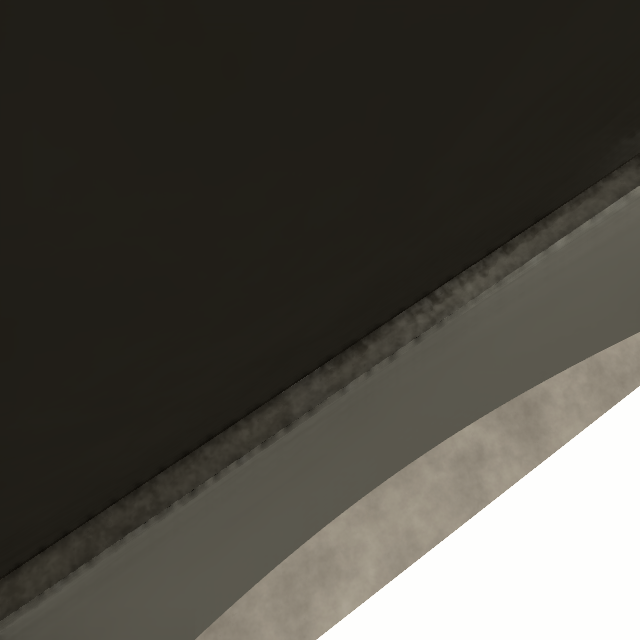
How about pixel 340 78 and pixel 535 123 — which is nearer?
pixel 340 78

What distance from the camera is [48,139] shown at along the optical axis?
0.418ft

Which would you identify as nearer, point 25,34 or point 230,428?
point 25,34

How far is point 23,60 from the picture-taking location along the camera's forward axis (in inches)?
4.13

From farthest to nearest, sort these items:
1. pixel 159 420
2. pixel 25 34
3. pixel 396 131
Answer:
1. pixel 159 420
2. pixel 396 131
3. pixel 25 34

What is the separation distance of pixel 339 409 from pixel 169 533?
0.051m

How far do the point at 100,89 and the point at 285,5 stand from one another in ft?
0.239

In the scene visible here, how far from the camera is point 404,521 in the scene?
149.9 centimetres

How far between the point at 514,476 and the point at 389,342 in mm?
752

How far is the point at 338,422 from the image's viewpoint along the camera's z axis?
0.221ft

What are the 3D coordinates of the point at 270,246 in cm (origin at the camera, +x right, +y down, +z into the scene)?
(-4.0, -6.0, 30.2)

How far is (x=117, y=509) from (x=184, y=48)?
178.7 centimetres

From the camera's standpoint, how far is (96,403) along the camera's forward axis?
37.9 cm

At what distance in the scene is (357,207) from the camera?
0.338 metres

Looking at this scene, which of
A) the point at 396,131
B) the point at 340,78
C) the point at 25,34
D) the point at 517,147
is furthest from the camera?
the point at 517,147

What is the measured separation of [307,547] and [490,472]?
81.0 centimetres

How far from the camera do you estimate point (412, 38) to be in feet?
0.623

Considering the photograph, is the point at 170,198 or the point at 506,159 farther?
the point at 506,159

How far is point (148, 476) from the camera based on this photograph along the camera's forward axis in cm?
135.3

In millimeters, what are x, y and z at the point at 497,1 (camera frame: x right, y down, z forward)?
(98, -175, 204)

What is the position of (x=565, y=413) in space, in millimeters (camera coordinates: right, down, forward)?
(1063, 405, 1605)

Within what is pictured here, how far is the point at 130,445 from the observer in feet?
2.190

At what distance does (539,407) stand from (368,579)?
1006mm
